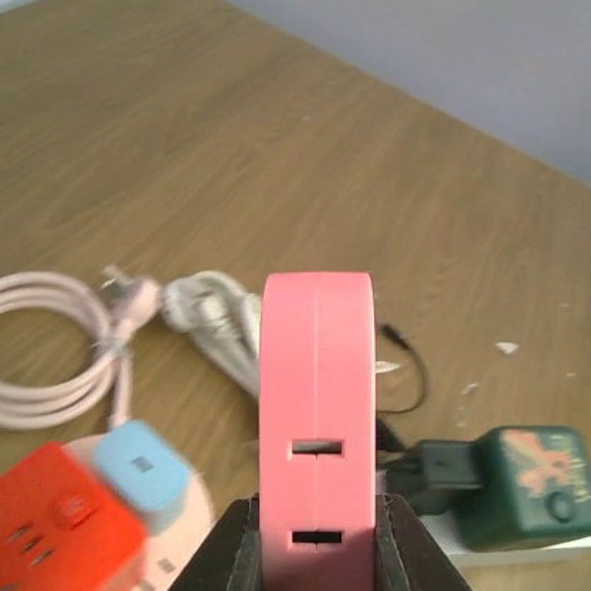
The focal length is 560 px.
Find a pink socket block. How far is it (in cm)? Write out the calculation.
Pixel: (315, 454)
Edges: (260, 470), (374, 470)
Size in the image = 374 − 260 = 114 px
Real size ≈ 1.6 cm
Depth = focal length × real size / size in the image = 560 × 1.6 / 114 = 7.9 cm
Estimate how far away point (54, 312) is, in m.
0.364
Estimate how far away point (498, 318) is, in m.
0.486
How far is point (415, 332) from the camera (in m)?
0.446
